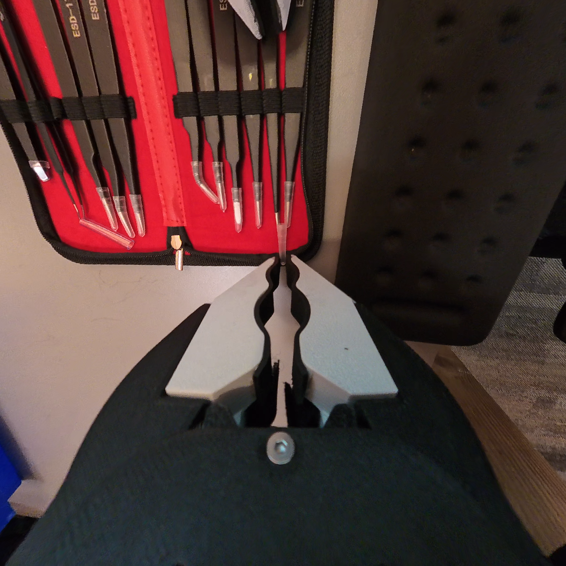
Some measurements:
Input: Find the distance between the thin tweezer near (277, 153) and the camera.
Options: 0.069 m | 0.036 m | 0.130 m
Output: 0.130 m
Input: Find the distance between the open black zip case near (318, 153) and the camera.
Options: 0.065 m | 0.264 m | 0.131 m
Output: 0.131 m
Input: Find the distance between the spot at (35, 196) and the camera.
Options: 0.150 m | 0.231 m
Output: 0.150 m
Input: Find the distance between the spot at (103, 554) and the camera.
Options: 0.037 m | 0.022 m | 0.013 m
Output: 0.037 m
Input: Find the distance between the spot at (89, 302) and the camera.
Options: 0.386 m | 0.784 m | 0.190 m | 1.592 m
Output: 0.190 m
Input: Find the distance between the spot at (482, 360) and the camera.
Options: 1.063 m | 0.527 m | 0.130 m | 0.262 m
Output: 1.063 m
